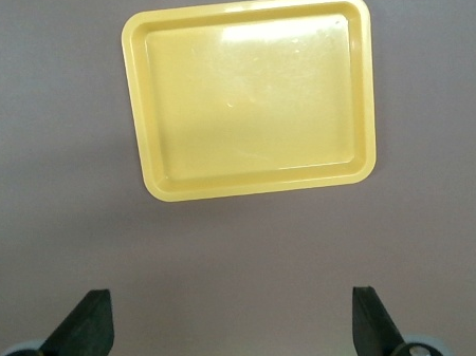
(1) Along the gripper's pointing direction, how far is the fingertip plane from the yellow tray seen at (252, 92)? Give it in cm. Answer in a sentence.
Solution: The forward distance from the fingertips along the gripper's axis to the yellow tray seen at (252, 92) is 43.6 cm.
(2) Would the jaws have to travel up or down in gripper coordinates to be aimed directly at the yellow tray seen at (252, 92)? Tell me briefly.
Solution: Move the gripper up.
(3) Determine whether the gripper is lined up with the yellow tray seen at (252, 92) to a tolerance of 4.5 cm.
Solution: No
